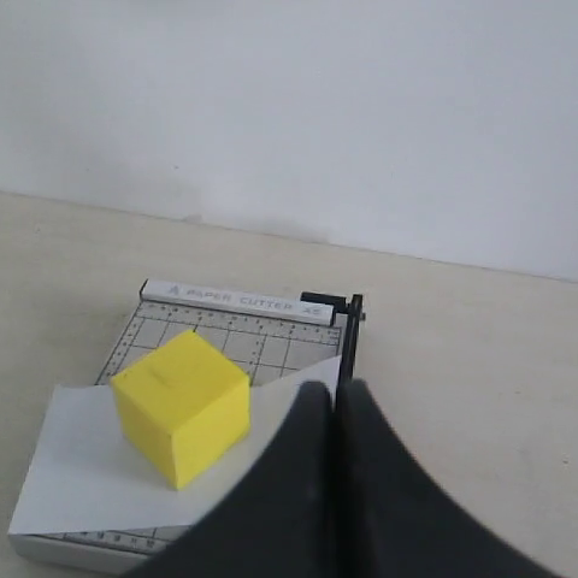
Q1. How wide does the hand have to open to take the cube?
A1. 8.4 centimeters

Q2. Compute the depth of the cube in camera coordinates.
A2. 36.6 centimeters

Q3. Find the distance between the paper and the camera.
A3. 38.3 centimeters

